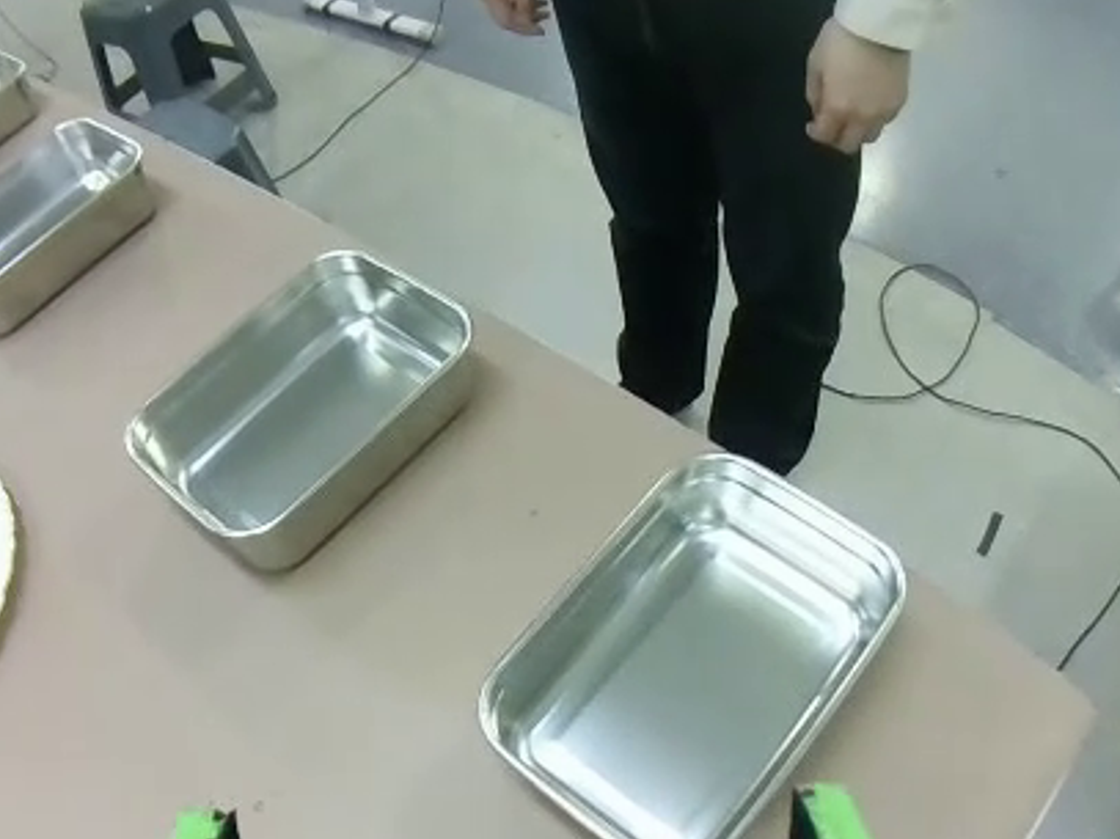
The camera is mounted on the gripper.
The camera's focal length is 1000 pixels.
Operator: will need to grip the container near (x=331, y=386), how wide is it
A) 19.0 cm
B) 10.5 cm
Robot: A)
